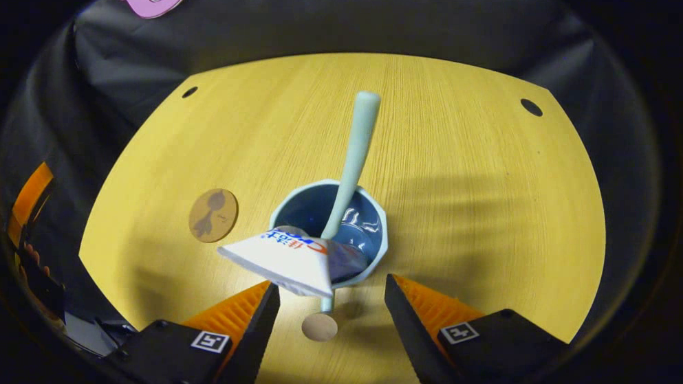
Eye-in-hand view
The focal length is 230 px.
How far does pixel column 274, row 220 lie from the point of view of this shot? 14.1 centimeters
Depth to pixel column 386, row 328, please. 17.5 centimeters
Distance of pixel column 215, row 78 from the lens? 49.4 centimeters
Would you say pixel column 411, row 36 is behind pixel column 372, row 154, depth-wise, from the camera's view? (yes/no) Yes
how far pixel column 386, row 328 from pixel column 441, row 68 54.0 centimeters
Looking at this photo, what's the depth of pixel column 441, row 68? 38.2 centimeters
